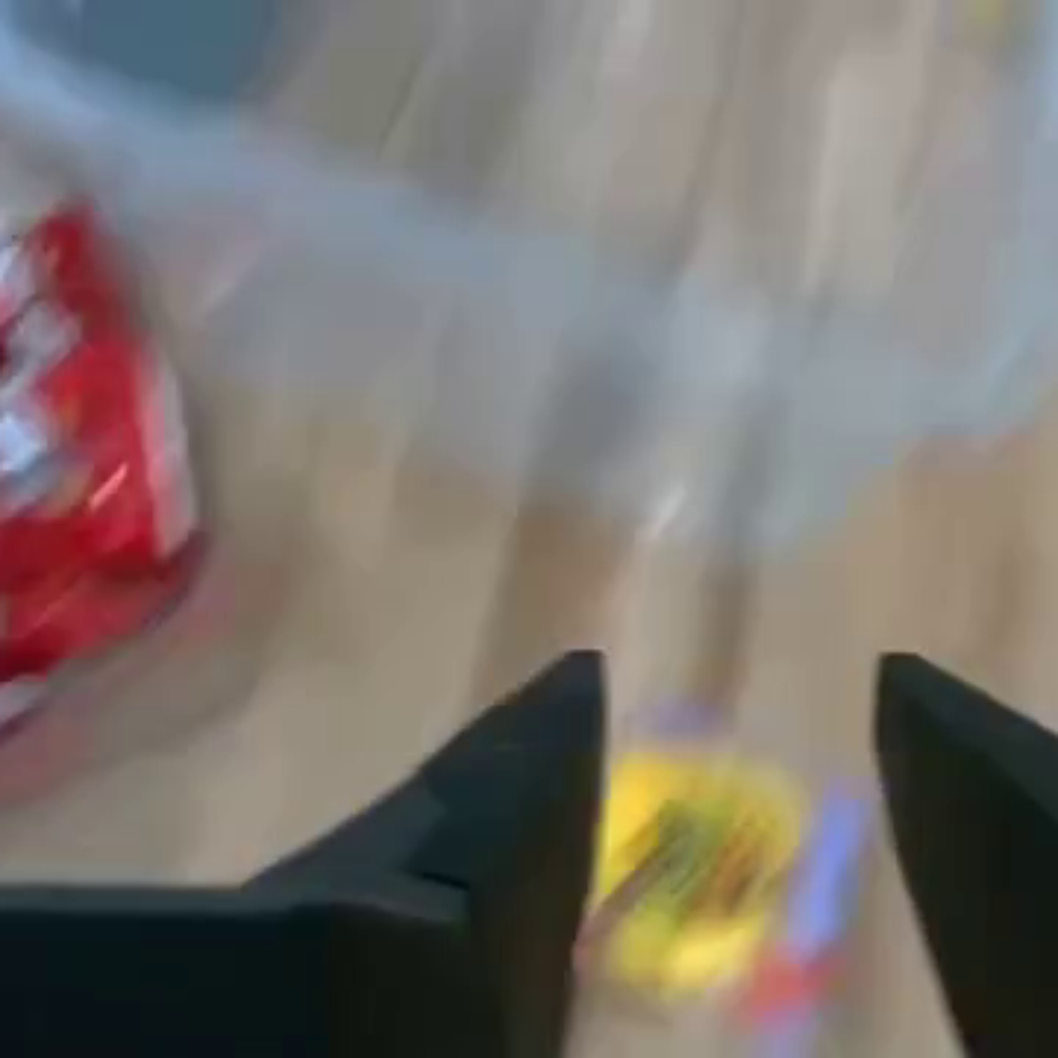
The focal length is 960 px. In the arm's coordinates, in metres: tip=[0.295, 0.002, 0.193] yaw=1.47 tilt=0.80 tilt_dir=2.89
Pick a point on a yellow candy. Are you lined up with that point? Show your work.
Yellow candy: pixel (689, 853)
Spot straight below the gripper: (597, 881)
Offset right in the picture ~ 0.027 m
Offset up in the picture ~ 0.009 m
Picture right, in the arm's axes = (cos(yaw), sin(yaw)) = (cos(1.47), sin(1.47)) = (0.101, 0.995)
Picture up, in the arm's axes = (-sin(yaw), cos(yaw)) = (-0.995, 0.101)
Move = offset right * picture right + offset up * picture up = 0.027 * (0.101, 0.995) + 0.009 * (-0.995, 0.101) = (-0.006, 0.028) m
Target = tip + move = (0.295, 0.002) + (-0.006, 0.028) = (0.289, 0.030) m
Length of the move = sqrt((-0.006)**2 + 0.028**2) = 0.029 m
Lined up (within 0.02 m)? 0.029 >= 0.02, so no
